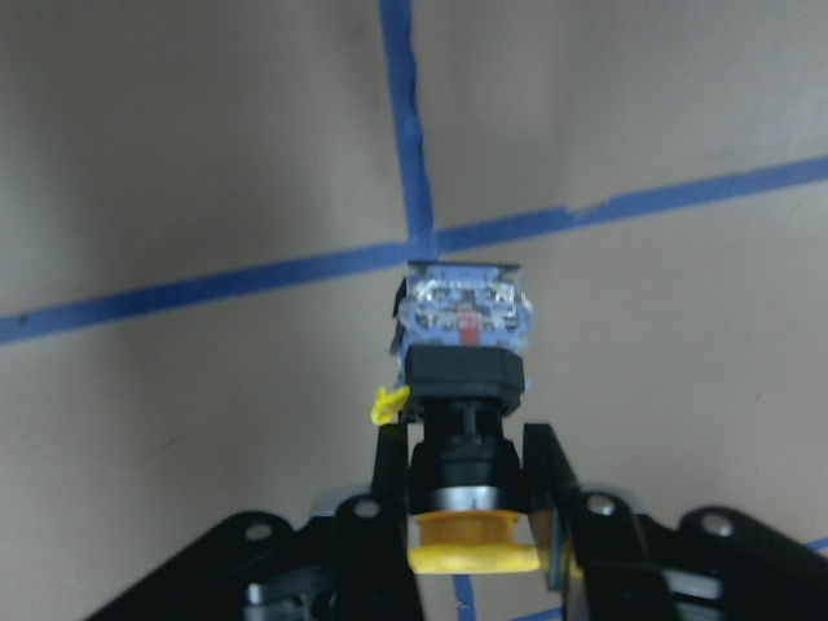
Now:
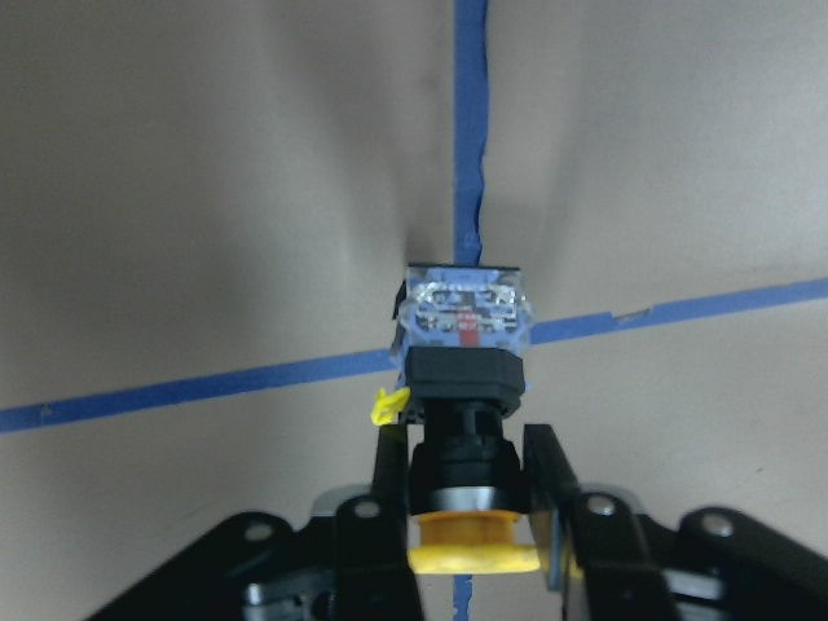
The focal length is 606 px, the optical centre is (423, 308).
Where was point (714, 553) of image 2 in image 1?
on the gripper
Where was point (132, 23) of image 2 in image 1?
out of view
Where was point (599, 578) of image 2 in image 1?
on the gripper
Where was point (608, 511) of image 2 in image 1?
on the gripper
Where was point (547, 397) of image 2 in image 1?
hidden
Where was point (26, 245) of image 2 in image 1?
out of view
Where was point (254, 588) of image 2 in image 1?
on the gripper
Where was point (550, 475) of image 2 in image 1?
on the gripper
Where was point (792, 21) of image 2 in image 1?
out of view
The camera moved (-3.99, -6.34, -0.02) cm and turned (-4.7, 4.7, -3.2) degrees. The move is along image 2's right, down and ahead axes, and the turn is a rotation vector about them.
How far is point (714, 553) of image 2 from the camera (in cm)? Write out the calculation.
Same point in image 1: it moves with the camera, so can't triangulate
Depth ≈ 9.8 cm
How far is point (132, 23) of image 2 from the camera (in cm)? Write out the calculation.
Same point in image 1: out of view, so can't triangulate
Depth ≈ 14.2 cm
